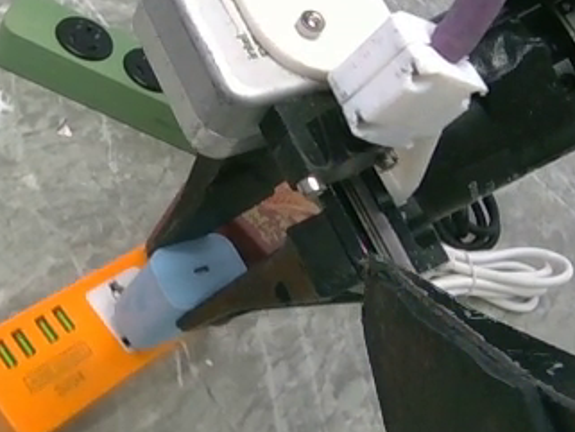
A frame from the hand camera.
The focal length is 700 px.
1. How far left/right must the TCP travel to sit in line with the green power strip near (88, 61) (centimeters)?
My estimate is 5.7cm to the left.
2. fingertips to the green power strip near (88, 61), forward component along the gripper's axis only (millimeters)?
Around 244mm forward.
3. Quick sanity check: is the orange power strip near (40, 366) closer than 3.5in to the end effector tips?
No.
